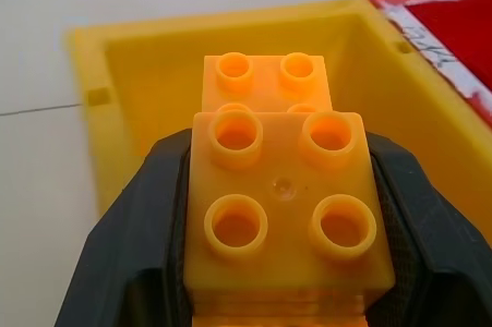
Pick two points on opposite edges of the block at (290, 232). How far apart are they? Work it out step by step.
Real size ≈ 3.6 cm
Opposite edges: (288, 312), (293, 113)
Size in pixels = √((293 − 288)² + (312 − 113)²) = 199 px
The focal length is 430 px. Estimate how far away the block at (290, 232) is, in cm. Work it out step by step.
Distance = focal length × real size / size in pixels = 430 × 3.6 / 199 = 7.8 cm
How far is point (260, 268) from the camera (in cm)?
6.8
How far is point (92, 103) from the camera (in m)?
0.112
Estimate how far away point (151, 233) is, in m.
0.063
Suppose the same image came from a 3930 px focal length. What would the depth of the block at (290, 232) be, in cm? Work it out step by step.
Distance = focal length × real size / size in pixels = 3930 × 3.6 / 199 = 71.1 cm
